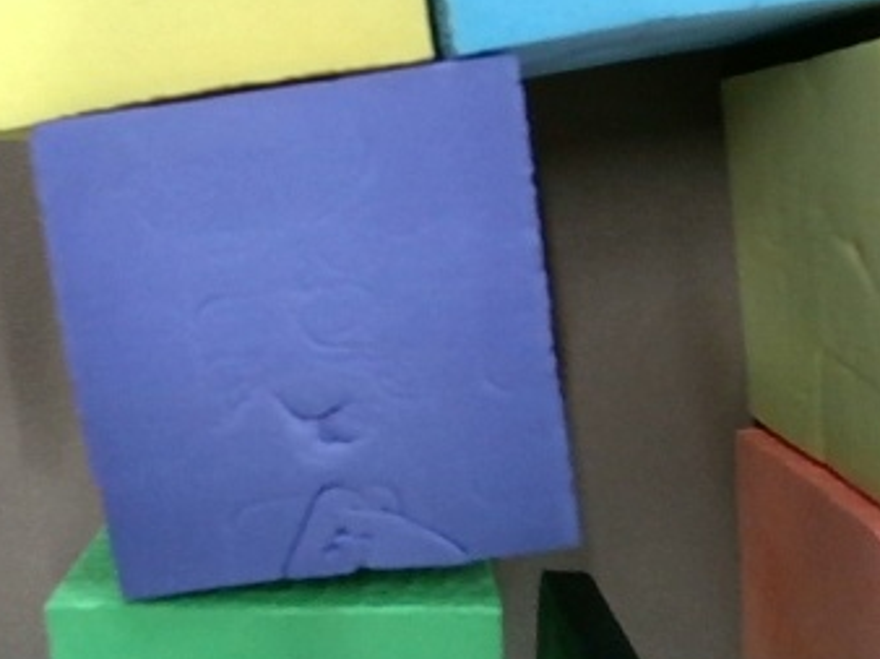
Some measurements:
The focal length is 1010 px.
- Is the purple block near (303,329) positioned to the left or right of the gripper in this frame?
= right
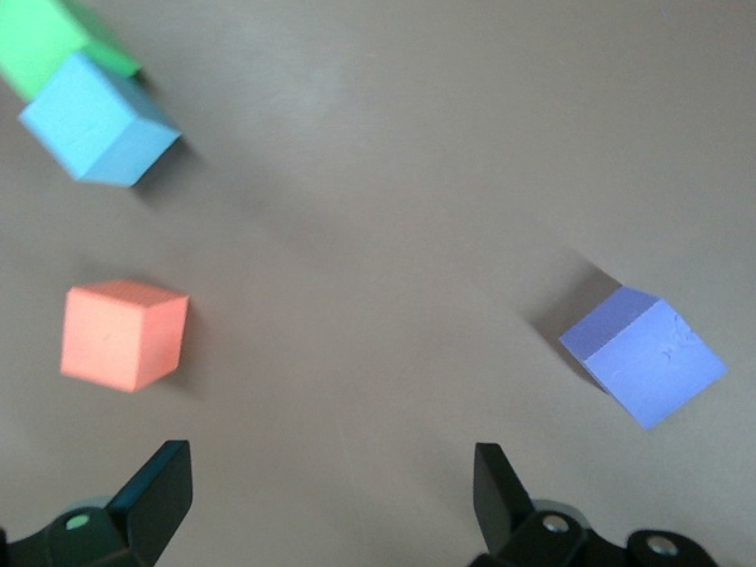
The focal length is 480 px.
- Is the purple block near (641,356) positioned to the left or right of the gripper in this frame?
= right
